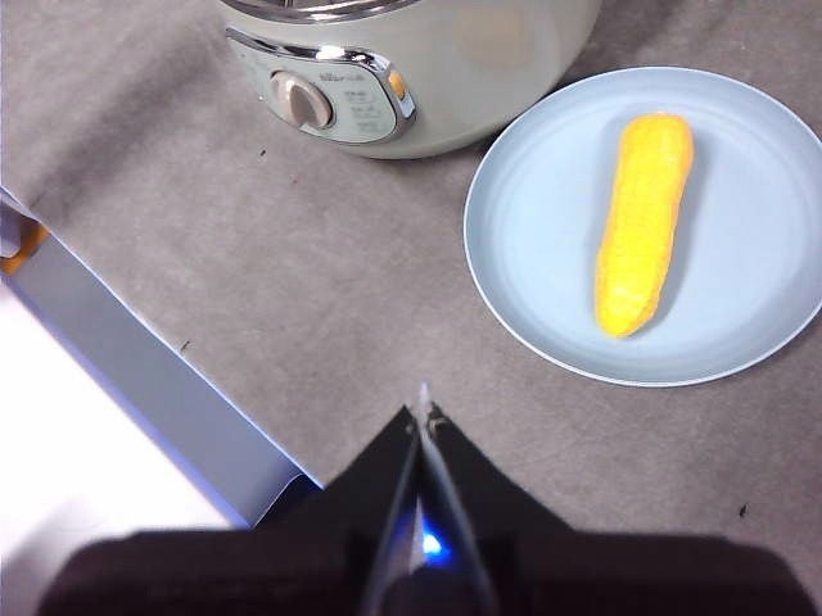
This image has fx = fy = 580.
Suppose the picture is shown in a mirror. Does the yellow corn then appear on the right?

no

If the two vertical halves of the frame changed places, would the yellow corn be found to the right of the centre line?

no

